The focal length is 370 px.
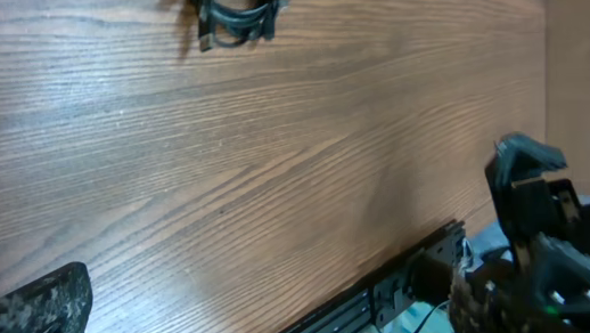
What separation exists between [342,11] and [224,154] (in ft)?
0.758

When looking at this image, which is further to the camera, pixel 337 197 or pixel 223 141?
pixel 337 197

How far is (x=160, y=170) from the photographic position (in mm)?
331

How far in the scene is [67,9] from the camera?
0.888ft

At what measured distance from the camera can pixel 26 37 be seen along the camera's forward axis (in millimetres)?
256

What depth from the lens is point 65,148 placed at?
281mm

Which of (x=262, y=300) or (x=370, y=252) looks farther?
(x=370, y=252)

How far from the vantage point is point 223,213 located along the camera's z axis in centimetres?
37.7

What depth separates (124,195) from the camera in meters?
0.314

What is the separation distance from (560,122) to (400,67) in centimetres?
56.5

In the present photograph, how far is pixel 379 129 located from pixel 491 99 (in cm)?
32.5

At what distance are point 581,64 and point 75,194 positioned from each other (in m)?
0.971

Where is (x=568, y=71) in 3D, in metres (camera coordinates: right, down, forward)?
(0.595, -0.207, 0.823)

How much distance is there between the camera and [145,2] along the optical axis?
30.5cm

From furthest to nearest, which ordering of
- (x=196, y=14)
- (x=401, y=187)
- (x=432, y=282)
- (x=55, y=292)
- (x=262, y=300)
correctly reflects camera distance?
1. (x=401, y=187)
2. (x=432, y=282)
3. (x=262, y=300)
4. (x=196, y=14)
5. (x=55, y=292)

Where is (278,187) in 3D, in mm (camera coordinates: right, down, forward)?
(-19, 23, 417)

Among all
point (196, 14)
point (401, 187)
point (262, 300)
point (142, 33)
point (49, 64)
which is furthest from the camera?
point (401, 187)

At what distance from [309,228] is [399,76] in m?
0.252

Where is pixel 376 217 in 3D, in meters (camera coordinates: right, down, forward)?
(0.114, 0.071, 0.532)

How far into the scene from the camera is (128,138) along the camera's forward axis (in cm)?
30.9

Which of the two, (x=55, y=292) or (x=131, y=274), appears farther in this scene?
(x=131, y=274)

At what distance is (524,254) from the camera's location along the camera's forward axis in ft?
1.093

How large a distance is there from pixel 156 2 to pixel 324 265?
1.152 feet
